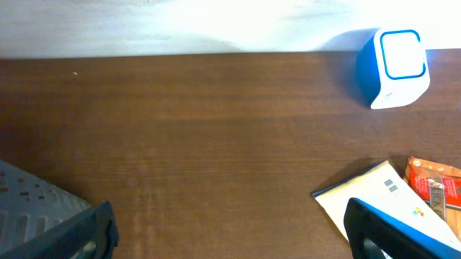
Along the approach direction, how far must the gripper still advance to reach the grey basket seen at (37, 205)? Roughly is fine. Tell me briefly.
Approximately 0.09 m.
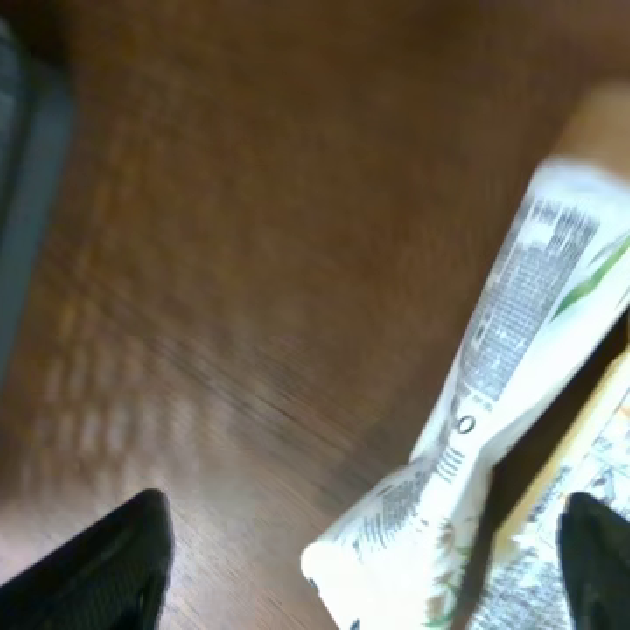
Along the approach direction, how far must the gripper still advance to reach the long spaghetti packet seen at (625, 174)? Roughly is fine. Tell me briefly.
Approximately 0.10 m.
